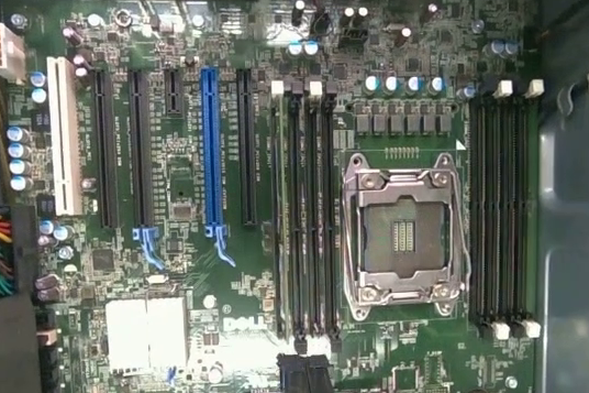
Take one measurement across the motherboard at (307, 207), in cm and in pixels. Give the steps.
Real span: about 30.3 cm
Opposite edges: (40, 222), (535, 196)
Apparent span = sqrt((535 - 40)^2 + (222 - 196)^2) = 496 px
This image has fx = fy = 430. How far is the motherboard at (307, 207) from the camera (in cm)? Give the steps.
Distance from the camera = focal length * real span / apparent span = 430 * 30.3 / 496 = 26.3 cm
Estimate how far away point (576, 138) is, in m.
0.250
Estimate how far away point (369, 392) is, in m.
0.278
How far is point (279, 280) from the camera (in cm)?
26.6
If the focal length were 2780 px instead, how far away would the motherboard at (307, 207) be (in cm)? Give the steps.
Distance from the camera = focal length * real span / apparent span = 2780 * 30.3 / 496 = 169.8 cm
